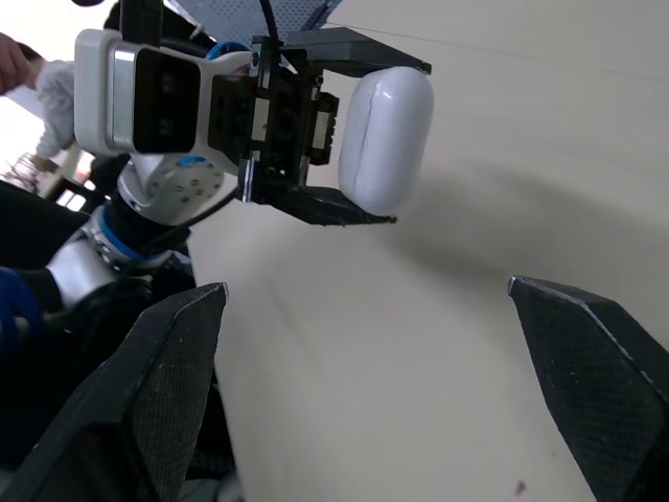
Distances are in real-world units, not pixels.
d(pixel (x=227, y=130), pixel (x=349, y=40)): 7.0 centimetres
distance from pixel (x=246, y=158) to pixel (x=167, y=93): 4.2 centimetres
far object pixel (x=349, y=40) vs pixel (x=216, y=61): pixel (x=216, y=61)
